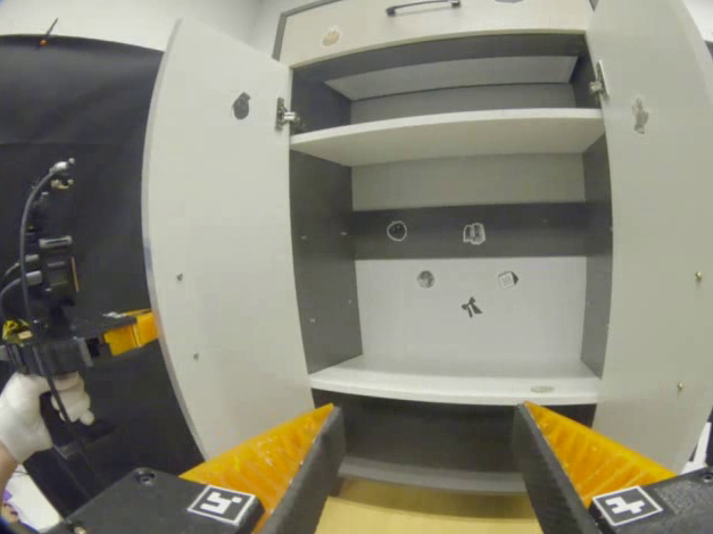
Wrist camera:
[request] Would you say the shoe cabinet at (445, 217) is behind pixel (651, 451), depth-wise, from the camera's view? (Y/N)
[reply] Y
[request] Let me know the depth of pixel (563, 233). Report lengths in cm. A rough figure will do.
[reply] Around 72 cm
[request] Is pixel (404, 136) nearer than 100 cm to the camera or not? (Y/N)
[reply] Y
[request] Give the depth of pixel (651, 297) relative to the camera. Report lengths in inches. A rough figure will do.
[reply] Around 11 in
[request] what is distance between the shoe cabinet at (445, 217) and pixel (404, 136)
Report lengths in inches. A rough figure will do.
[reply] Around 13 in
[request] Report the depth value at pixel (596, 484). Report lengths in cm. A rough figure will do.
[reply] Around 7 cm
